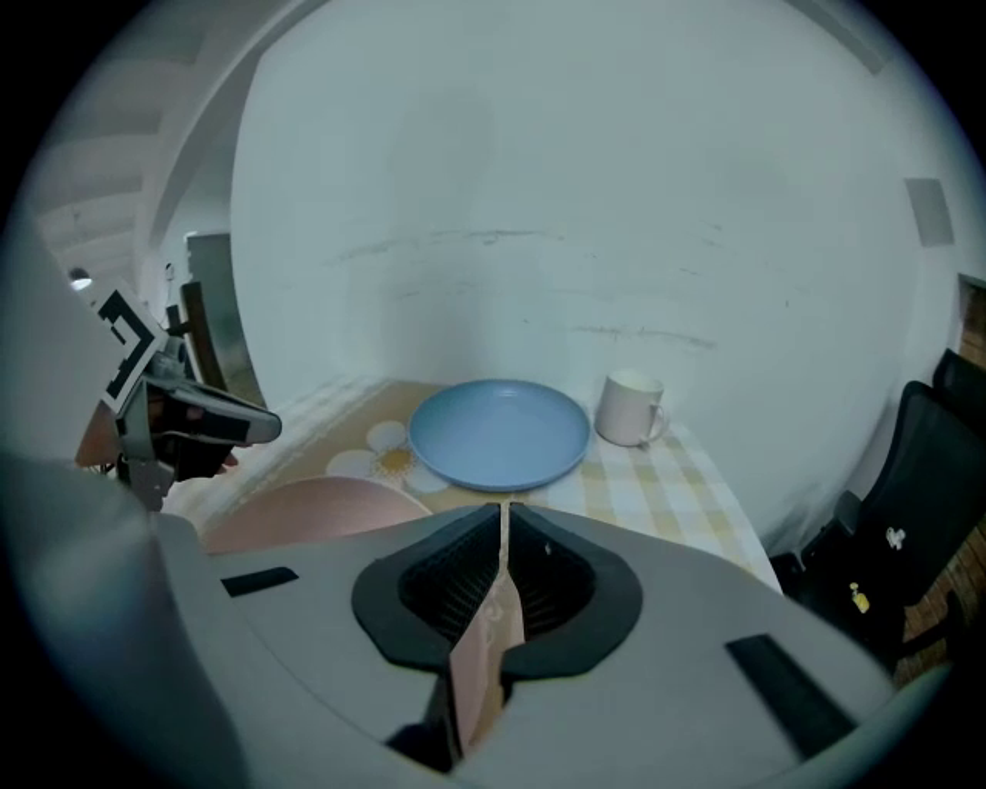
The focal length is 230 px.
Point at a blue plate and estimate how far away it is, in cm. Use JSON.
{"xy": [481, 433], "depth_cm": 33.0}
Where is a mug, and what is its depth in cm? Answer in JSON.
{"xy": [632, 418], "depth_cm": 28.2}
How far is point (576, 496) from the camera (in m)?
0.232
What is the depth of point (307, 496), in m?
0.162
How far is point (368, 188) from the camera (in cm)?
34.2
